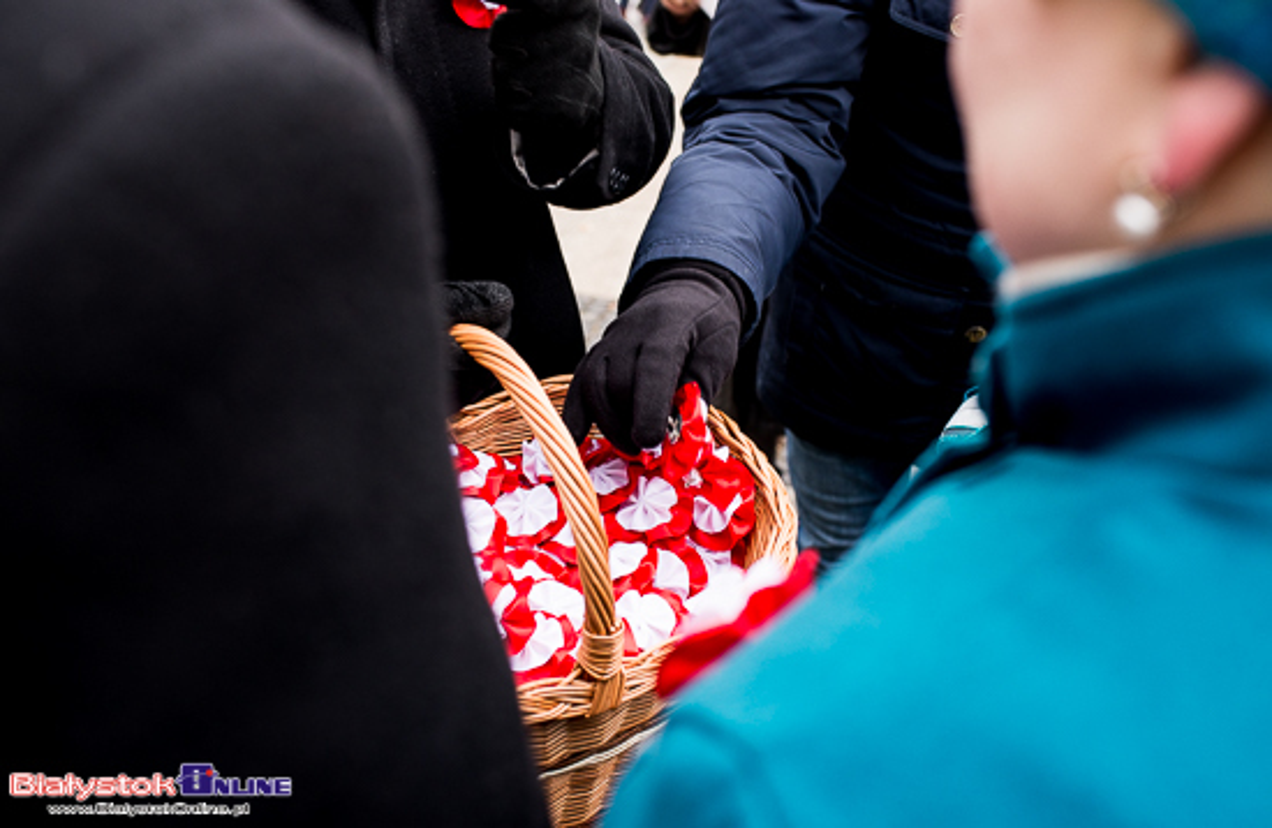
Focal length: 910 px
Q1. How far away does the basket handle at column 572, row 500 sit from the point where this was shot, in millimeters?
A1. The camera is 629 millimeters from the basket handle at column 572, row 500.

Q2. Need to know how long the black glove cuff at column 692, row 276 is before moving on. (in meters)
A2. About 0.105 meters, I think.

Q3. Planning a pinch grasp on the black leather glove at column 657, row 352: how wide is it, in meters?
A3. I'd say 0.102 meters.

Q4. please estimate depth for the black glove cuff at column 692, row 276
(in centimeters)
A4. That's 76.8 centimeters.

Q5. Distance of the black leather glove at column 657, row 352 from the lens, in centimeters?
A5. Estimated at 72.3 centimeters.

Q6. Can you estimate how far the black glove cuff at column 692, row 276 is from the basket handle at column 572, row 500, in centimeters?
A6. About 24.2 centimeters apart.

